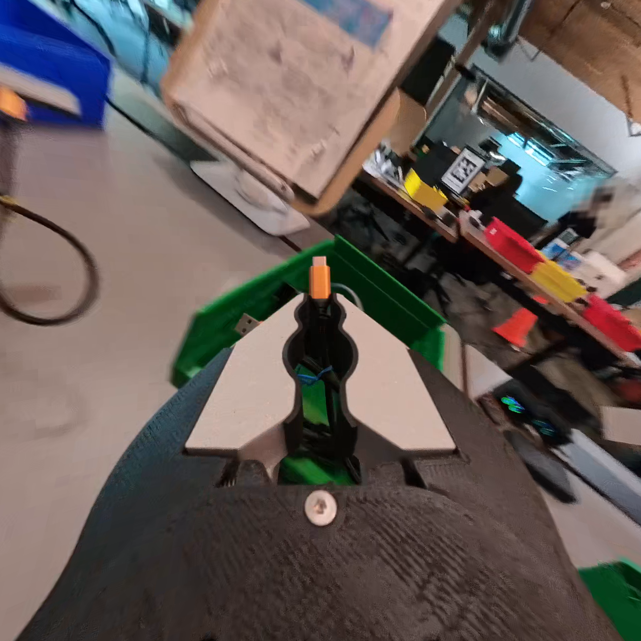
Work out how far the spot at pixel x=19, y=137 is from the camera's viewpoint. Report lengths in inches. 14.1in
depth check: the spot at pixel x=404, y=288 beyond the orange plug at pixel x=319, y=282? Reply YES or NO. YES
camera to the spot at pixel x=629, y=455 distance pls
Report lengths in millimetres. 2553mm
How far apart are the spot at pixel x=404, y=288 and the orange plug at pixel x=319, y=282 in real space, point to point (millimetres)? 293mm
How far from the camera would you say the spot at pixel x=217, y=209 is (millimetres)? 481mm
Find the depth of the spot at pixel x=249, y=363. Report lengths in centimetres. 8.7cm
